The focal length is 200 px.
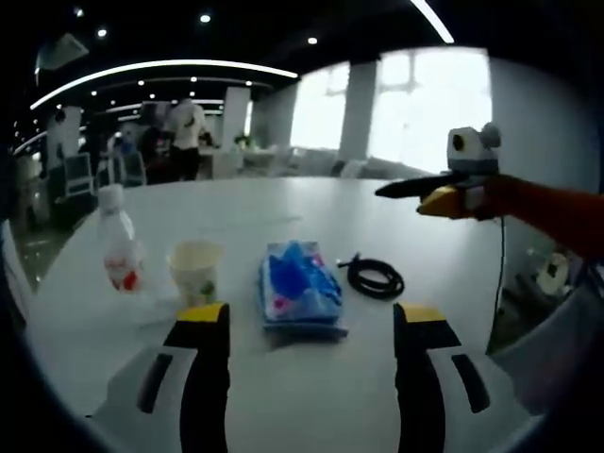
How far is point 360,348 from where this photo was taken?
0.205 metres

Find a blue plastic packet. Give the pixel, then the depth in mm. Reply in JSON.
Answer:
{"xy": [297, 286], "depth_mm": 242}

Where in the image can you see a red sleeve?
(551, 209)

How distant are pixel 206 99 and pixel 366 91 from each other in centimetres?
472.9

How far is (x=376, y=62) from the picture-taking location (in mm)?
2253

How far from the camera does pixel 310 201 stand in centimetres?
76.8

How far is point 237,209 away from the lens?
592 millimetres

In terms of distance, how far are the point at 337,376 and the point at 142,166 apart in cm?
252.4

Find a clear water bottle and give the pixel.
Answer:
[116, 243]

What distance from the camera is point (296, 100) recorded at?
4110mm

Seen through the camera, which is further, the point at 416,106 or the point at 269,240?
the point at 416,106

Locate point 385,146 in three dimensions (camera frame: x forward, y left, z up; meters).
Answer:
(2.589, -1.079, 1.062)

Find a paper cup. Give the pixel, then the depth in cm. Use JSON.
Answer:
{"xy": [194, 270], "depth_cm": 19.0}

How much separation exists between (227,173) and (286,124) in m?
2.459

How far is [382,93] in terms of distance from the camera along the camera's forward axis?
2403mm

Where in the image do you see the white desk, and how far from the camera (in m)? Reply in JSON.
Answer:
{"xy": [283, 377], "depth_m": 0.161}

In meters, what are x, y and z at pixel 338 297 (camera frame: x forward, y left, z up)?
(0.265, -0.040, -0.107)

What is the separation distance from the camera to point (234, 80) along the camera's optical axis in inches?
156.12

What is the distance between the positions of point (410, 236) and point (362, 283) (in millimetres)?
333

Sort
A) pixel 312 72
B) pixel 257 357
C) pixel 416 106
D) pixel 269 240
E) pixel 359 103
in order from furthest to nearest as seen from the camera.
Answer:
1. pixel 312 72
2. pixel 359 103
3. pixel 416 106
4. pixel 269 240
5. pixel 257 357

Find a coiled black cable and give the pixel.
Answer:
(374, 278)

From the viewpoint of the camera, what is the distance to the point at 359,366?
0.591 feet

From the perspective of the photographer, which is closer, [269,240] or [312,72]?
[269,240]
